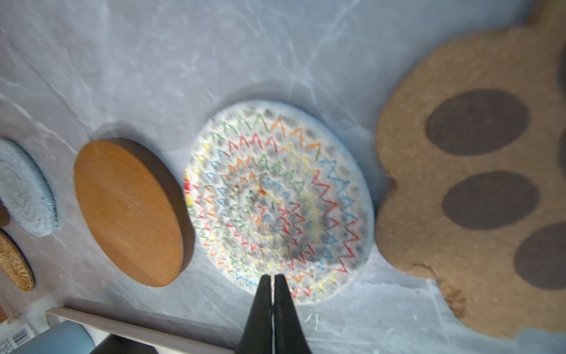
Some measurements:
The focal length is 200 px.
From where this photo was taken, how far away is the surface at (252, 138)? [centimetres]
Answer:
That's 9.3 centimetres.
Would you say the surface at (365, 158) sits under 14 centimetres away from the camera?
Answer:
yes
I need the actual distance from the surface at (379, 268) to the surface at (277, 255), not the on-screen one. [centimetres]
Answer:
~5.1 centimetres
